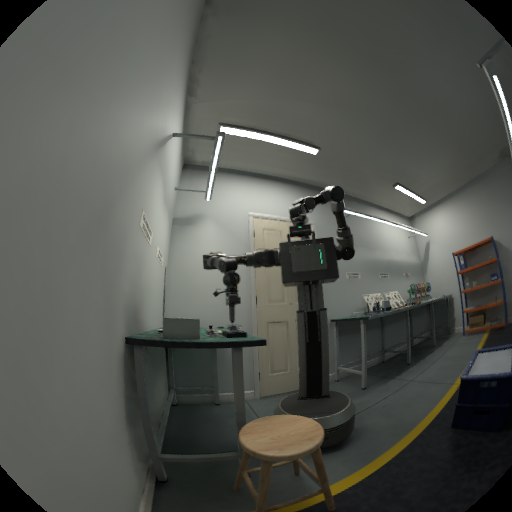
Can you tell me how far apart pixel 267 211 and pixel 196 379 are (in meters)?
2.009

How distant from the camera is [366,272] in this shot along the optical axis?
2.597 metres

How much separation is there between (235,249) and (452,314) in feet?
13.843

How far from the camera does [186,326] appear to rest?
76.2 cm

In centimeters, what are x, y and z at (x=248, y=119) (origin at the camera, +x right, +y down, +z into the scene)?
(-7.6, -137.7, 168.4)

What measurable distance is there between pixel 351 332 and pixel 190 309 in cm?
195.8

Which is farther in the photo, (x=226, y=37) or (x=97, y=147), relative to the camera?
(x=226, y=37)

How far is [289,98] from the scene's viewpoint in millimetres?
1437

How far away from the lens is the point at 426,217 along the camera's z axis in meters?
3.152

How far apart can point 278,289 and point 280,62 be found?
220.5cm

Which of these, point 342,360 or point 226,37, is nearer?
point 226,37

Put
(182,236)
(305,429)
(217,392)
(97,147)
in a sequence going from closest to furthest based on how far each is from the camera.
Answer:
(97,147), (305,429), (217,392), (182,236)

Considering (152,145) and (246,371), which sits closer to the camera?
(152,145)

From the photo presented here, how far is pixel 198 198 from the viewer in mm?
2148

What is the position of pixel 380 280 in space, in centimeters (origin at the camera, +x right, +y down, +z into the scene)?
(192.7, 37.9, 265.4)

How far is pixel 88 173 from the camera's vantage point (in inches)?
12.60

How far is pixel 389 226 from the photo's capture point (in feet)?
10.372

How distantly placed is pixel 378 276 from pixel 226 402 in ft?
8.790

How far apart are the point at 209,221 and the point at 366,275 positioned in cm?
226.1

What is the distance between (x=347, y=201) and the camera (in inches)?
115.31

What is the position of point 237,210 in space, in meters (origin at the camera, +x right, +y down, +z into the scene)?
(-0.213, -0.525, 2.250)

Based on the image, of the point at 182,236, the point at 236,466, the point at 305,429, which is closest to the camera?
the point at 305,429

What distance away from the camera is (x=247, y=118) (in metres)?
1.671
